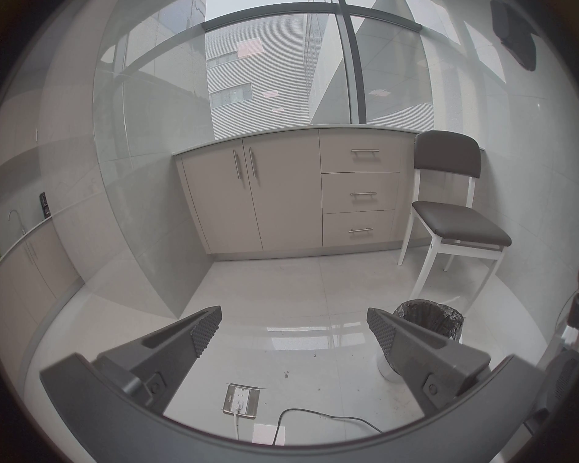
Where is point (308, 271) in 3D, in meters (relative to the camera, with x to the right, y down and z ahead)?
(0.113, 0.248, 0.952)

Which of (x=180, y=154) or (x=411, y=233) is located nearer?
(x=180, y=154)

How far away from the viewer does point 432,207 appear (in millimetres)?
554

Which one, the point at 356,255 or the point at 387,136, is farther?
the point at 356,255

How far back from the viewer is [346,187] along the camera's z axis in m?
0.794

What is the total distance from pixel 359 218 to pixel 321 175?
0.338m

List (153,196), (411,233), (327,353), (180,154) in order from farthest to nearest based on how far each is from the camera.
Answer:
(411,233) > (180,154) > (153,196) > (327,353)

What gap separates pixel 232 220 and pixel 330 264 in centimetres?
66.6

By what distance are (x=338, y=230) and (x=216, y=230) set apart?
748mm

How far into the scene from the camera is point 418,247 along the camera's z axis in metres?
0.995

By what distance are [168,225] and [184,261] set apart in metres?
0.227

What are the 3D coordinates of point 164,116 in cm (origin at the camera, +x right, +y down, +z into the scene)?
(-66.9, -61.4, 58.6)

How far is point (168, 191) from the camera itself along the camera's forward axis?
694 millimetres

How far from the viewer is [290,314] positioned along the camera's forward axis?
693mm

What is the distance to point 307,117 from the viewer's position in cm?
106.3

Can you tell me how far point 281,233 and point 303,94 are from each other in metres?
1.074

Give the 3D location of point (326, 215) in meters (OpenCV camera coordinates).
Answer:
(0.208, -0.089, 0.874)

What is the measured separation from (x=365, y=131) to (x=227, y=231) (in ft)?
3.084

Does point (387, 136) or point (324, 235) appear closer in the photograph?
point (387, 136)

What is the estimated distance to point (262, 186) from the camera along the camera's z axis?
807 mm

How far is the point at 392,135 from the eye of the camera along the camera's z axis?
64.3cm

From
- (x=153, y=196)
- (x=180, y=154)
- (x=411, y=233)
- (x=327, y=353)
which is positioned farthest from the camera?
(x=411, y=233)

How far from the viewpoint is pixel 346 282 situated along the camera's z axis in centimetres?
83.5
